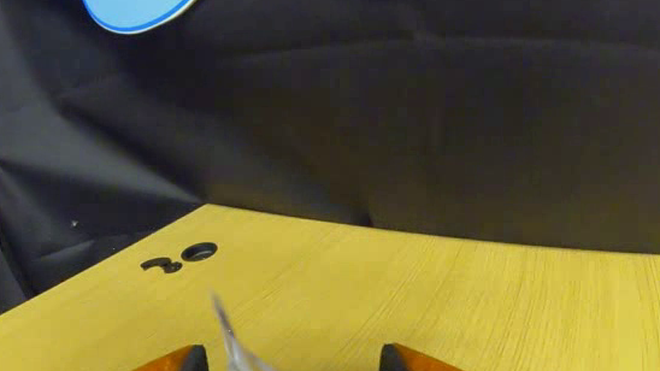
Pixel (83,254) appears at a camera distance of 70.0 centimetres.
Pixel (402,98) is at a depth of 36.3 centimetres.
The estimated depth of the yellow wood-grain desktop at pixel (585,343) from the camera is 24.2 centimetres.
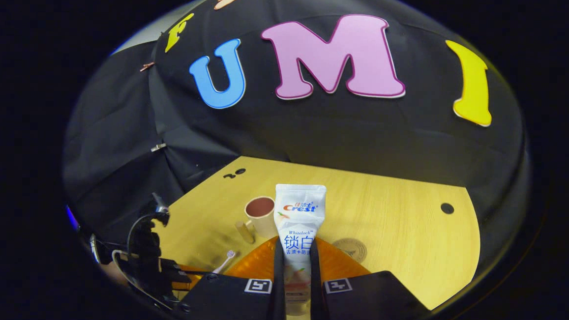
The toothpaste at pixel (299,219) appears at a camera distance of 12.7 centimetres.
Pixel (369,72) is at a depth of 30.7 centimetres.
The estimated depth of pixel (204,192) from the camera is 62.3 centimetres.
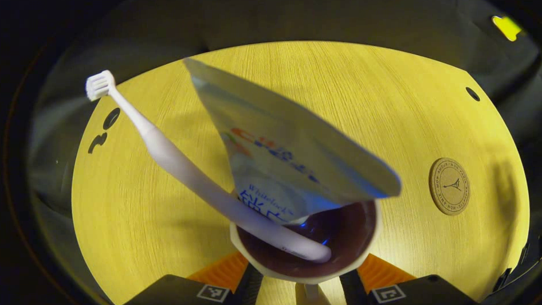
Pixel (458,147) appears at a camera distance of 18.1 centimetres.
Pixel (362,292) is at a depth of 5.6 centimetres.
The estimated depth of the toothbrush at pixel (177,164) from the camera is 6.7 centimetres.
